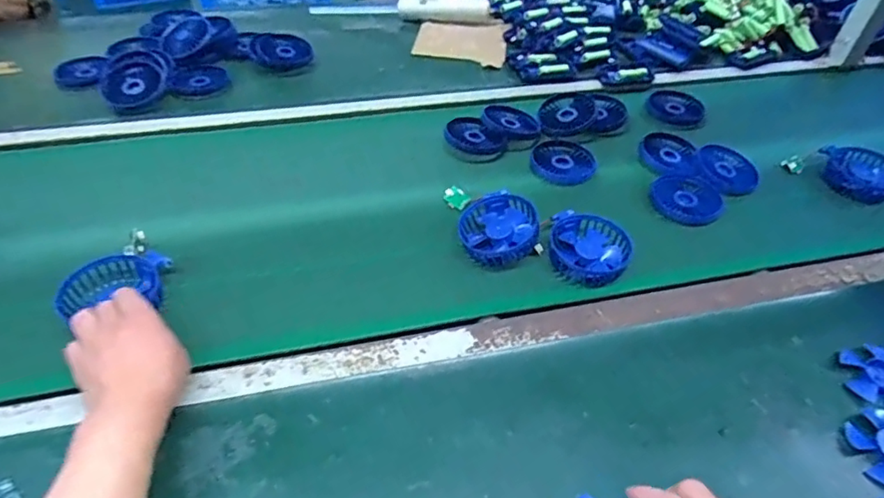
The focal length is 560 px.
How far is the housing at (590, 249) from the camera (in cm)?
63.0
